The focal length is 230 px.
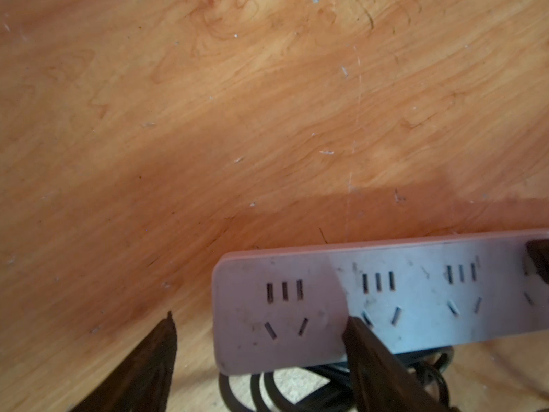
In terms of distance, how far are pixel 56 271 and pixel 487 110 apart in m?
0.254

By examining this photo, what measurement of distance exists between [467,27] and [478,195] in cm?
9.9

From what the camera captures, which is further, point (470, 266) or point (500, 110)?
point (500, 110)

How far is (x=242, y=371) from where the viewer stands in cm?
9.0

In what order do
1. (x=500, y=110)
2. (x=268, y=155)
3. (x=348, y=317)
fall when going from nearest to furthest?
(x=348, y=317), (x=268, y=155), (x=500, y=110)

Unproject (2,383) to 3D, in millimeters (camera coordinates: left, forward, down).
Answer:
(122, 97, 75)

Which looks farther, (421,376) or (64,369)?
(421,376)

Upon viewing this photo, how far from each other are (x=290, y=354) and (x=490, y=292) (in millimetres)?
94

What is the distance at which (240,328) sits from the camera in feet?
0.294

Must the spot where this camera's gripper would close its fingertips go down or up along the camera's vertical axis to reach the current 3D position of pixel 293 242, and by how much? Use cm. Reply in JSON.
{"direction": "up", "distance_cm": 3.0}

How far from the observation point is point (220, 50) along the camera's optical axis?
12.0 cm

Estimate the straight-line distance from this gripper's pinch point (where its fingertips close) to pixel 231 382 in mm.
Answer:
43

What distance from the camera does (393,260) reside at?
4.05 inches

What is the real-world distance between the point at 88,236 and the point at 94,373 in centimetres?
6.0

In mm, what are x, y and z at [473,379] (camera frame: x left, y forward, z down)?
(-113, 143, 92)

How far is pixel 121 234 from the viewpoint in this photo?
0.108 m

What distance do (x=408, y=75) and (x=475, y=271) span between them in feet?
0.347

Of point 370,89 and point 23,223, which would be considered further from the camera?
point 370,89

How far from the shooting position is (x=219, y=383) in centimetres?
10.7

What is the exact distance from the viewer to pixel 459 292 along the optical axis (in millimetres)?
108

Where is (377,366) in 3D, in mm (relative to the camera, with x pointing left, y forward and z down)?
(-30, 72, 45)

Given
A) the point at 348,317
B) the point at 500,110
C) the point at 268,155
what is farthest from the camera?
the point at 500,110

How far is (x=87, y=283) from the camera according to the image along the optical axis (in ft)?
0.344

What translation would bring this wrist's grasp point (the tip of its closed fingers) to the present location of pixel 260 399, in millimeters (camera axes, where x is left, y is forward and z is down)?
(0, 12, 35)

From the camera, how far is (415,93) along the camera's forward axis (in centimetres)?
14.2

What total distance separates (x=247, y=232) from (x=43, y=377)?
0.367ft

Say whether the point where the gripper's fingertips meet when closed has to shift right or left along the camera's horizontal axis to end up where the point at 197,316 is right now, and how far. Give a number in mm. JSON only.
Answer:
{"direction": "left", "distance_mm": 32}
